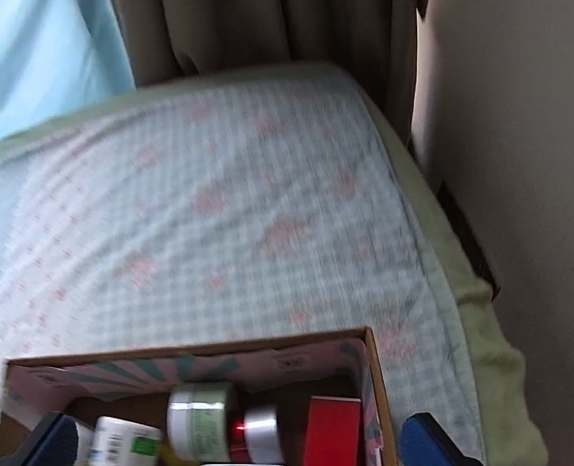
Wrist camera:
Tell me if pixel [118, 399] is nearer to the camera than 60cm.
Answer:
yes
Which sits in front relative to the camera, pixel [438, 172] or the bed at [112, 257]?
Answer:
the bed at [112, 257]
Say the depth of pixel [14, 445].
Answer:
~22.5cm
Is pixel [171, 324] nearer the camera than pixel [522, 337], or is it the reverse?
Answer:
pixel [171, 324]
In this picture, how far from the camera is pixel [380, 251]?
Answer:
~40.6cm
